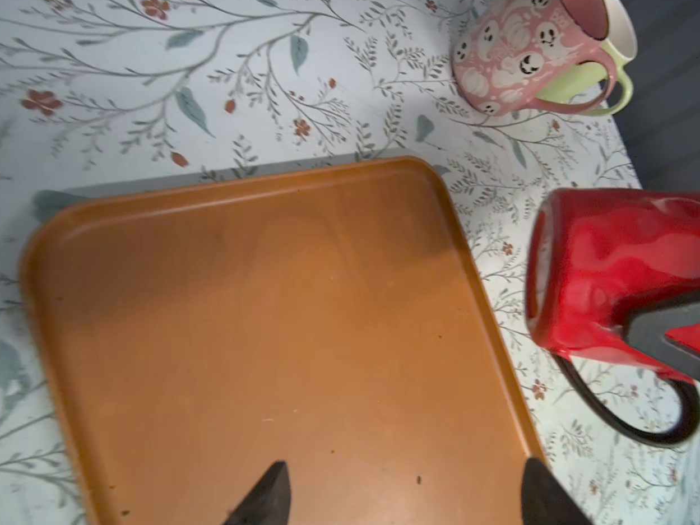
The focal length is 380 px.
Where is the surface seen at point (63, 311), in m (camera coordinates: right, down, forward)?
(-0.132, 0.022, 0.199)

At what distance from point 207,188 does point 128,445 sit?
128mm

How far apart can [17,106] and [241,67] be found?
4.73 inches

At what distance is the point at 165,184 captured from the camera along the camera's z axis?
0.24 metres

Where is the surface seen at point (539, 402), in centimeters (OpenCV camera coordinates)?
(17.4, 11.9, 32.0)

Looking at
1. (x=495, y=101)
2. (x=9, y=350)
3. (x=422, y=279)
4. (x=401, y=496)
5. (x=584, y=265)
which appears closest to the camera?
(x=584, y=265)

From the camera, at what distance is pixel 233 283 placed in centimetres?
23.4

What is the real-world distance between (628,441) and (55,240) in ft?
1.64

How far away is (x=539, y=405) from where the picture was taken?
0.32 metres

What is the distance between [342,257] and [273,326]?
65 mm

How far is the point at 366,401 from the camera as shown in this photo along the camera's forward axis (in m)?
0.25

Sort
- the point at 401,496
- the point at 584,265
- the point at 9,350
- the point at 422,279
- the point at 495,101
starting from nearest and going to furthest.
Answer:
1. the point at 584,265
2. the point at 9,350
3. the point at 401,496
4. the point at 422,279
5. the point at 495,101

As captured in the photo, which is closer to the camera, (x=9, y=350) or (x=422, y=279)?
(x=9, y=350)

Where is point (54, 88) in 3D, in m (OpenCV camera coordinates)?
(-0.152, -0.086, 0.225)

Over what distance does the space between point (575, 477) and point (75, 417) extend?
1.222ft

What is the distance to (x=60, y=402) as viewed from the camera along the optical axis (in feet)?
0.60

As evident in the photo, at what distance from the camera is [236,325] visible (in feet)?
0.75

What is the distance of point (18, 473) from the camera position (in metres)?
0.18

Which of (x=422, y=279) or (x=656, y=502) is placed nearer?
(x=422, y=279)

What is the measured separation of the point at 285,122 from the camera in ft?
0.92

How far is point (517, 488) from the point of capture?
0.28 m

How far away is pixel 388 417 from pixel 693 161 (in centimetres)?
57.4
